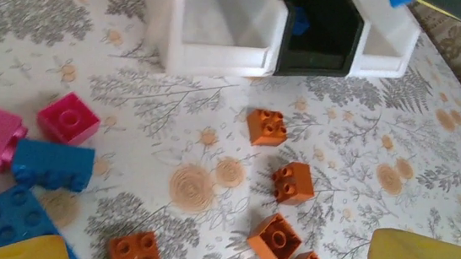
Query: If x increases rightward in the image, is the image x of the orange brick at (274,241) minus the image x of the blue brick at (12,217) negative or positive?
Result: positive
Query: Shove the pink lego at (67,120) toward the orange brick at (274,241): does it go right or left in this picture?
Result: right
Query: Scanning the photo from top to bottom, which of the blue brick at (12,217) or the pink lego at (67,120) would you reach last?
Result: the blue brick
